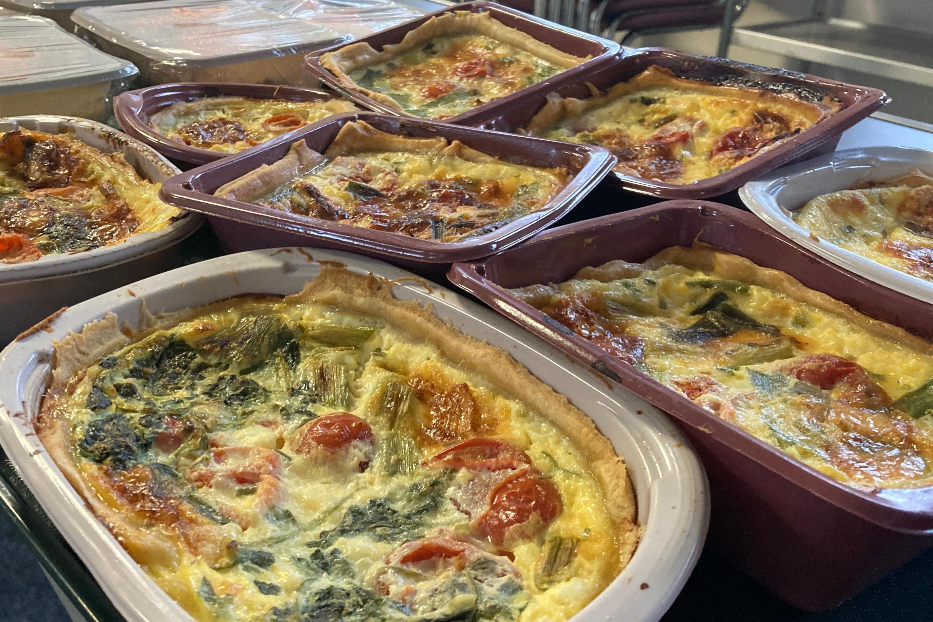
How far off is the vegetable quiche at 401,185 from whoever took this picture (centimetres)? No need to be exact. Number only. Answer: 51
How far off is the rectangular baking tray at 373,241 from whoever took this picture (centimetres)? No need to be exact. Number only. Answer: 43
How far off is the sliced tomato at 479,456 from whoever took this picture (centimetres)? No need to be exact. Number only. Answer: 37
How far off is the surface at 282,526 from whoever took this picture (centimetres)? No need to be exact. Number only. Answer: 35
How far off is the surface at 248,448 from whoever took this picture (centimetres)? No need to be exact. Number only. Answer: 37
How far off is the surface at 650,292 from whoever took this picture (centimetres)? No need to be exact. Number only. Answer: 44
